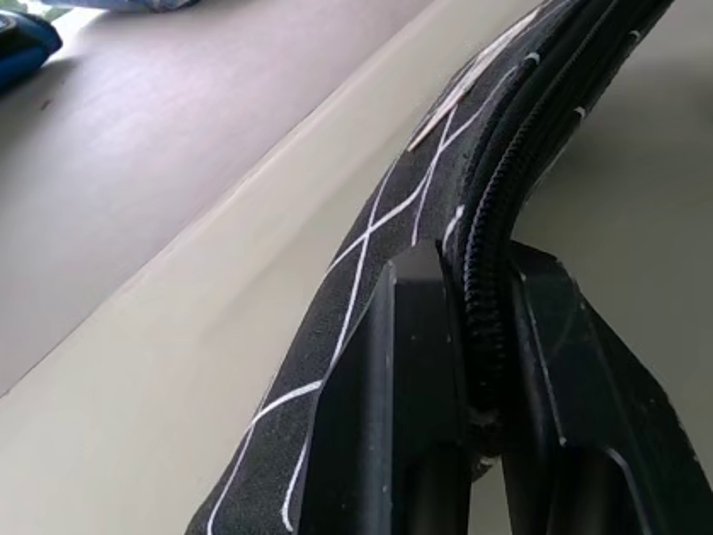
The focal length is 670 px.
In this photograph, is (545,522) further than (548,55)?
No

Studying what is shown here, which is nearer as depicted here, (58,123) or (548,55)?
(548,55)

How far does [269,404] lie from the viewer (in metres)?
0.147

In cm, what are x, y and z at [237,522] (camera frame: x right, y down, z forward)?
(-2.4, 5.1, 13.9)

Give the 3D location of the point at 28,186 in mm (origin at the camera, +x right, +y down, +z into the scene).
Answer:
(-152, -38, 322)

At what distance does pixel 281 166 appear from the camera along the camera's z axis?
271 mm

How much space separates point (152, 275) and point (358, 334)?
18.5 centimetres

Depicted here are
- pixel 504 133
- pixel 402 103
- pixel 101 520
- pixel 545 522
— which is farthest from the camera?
pixel 402 103

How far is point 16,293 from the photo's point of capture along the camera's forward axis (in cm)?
25.9

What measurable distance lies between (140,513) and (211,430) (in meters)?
0.026

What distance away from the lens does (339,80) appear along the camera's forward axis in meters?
0.313

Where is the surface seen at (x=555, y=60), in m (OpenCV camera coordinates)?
(0.030, -0.032, 0.099)

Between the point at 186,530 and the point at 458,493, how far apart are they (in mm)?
116

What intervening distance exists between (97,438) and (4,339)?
71mm

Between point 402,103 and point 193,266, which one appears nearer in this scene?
point 193,266

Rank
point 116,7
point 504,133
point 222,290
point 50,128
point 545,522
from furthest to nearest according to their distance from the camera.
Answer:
point 116,7, point 50,128, point 222,290, point 504,133, point 545,522

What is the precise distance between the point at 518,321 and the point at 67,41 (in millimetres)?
481

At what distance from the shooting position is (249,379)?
194mm

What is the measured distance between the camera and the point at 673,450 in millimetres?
61

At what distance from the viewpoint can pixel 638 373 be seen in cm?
6.6

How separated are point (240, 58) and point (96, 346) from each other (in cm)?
19.8

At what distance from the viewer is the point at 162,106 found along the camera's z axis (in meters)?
0.346

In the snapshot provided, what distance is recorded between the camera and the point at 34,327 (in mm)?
241
